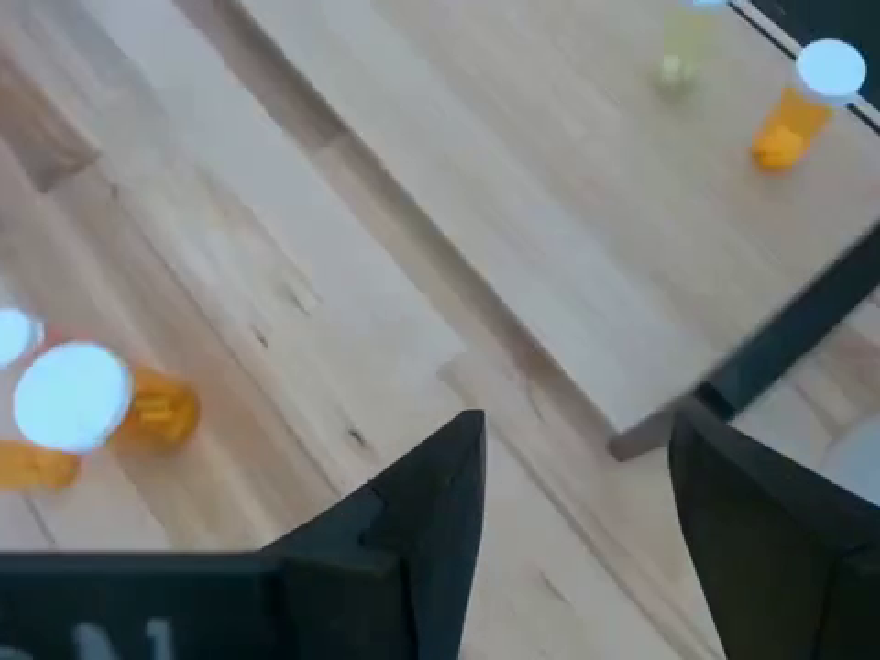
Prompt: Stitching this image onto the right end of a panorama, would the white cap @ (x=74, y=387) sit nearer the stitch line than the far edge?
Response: yes

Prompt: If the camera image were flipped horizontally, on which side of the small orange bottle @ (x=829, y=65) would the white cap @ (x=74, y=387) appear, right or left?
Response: right

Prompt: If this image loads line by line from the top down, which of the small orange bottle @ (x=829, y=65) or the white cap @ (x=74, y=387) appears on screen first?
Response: the small orange bottle

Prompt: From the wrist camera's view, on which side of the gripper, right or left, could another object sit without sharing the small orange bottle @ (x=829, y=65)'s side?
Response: left

